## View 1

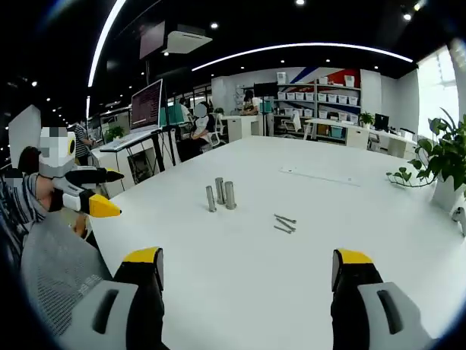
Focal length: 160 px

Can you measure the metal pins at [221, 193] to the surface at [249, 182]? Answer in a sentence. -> The straight-line distance between the metal pins at [221, 193] and the surface at [249, 182] is 0.139 m.
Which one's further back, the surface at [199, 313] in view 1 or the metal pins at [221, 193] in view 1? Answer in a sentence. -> Of the surface at [199, 313] in view 1 and the metal pins at [221, 193] in view 1, the more remote from the camera is the metal pins at [221, 193] in view 1.
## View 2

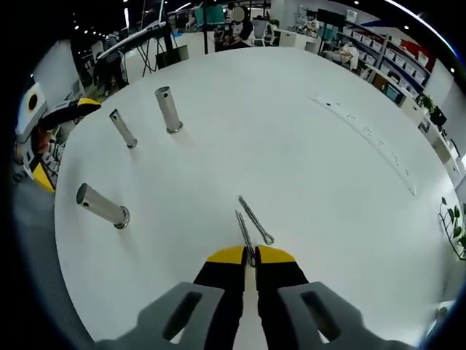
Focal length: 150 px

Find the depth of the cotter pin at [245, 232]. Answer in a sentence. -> The cotter pin at [245, 232] is at a depth of 0.132 m.
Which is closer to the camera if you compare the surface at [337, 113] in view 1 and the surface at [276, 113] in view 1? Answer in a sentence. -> Checking the surface at [337, 113] in view 1 against the surface at [276, 113] in view 1, the one with less depth is the surface at [337, 113] in view 1.
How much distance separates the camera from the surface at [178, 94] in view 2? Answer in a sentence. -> The depth of the surface at [178, 94] in view 2 is 0.259 m.
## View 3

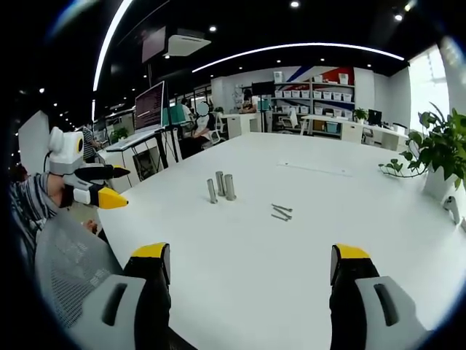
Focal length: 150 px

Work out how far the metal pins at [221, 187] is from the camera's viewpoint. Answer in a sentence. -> The z-distance from the camera to the metal pins at [221, 187] is 0.401 m.
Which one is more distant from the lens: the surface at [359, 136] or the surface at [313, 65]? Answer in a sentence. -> Between the surface at [359, 136] and the surface at [313, 65], the greater distance from the camera belongs to the surface at [313, 65].
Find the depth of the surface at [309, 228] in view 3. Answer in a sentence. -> Looking through the camera, the surface at [309, 228] in view 3 is about 0.273 m away.
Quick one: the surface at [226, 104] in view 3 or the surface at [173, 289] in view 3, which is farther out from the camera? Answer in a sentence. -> Checking the surface at [173, 289] in view 3 against the surface at [226, 104] in view 3, the farther from the camera turns out to be the surface at [226, 104] in view 3.
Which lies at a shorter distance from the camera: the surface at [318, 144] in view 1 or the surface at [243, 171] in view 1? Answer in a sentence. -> Comparing how far the surface at [318, 144] in view 1 and the surface at [243, 171] in view 1 are from the camera, the nearer is the surface at [243, 171] in view 1.
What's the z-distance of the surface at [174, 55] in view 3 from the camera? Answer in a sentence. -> The surface at [174, 55] in view 3 has a depth from the camera of 2.519 m.
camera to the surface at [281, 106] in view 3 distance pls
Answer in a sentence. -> The camera is separated from the surface at [281, 106] in view 3 by 4.909 m.
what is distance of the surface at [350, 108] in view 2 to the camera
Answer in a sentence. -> The depth of the surface at [350, 108] in view 2 is 0.264 m.
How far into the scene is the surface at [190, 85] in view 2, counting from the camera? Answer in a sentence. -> The range from the camera to the surface at [190, 85] in view 2 is 0.281 m.
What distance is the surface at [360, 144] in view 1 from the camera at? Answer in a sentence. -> The surface at [360, 144] in view 1 has a depth from the camera of 2.053 m.
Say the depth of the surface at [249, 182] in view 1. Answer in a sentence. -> In camera coordinates, the surface at [249, 182] in view 1 has a depth of 0.503 m.
